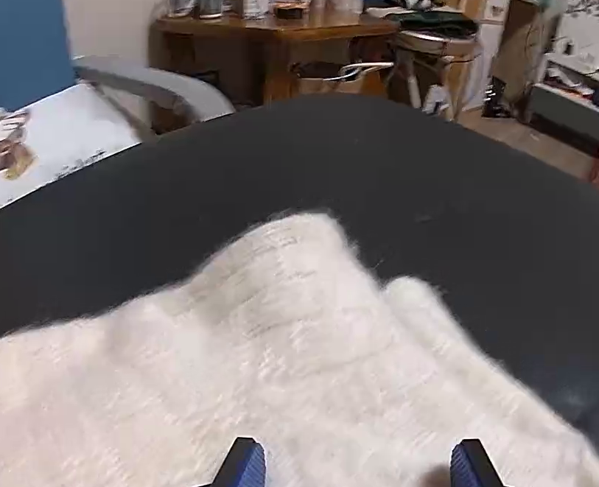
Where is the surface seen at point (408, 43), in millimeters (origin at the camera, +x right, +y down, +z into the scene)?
(366, -742, 1510)

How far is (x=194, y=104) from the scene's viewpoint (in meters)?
0.655

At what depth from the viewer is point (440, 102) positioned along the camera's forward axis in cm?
170.5

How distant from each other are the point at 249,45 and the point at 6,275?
1105 mm

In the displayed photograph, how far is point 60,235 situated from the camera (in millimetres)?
342

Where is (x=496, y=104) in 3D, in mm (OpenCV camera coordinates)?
(1047, -807, 2277)

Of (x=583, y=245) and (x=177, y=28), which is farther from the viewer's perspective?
(x=177, y=28)

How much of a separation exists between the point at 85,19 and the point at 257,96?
1.863ft

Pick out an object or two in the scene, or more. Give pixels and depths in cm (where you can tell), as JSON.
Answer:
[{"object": "wooden desk", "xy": [286, 34], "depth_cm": 99.8}, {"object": "white knit sweater", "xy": [191, 401]}, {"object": "dark round worktop", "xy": [479, 195], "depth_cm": 42.2}]

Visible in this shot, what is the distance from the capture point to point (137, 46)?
123.7 cm

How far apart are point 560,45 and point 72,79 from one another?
2.399 m

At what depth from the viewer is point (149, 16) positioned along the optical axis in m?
1.209

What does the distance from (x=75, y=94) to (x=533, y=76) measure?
243.0 cm

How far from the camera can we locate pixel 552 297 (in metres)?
0.306

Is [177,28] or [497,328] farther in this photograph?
[177,28]

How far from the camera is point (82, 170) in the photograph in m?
0.439

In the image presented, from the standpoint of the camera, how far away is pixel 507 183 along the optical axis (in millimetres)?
451

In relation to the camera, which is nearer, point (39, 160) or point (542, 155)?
point (39, 160)
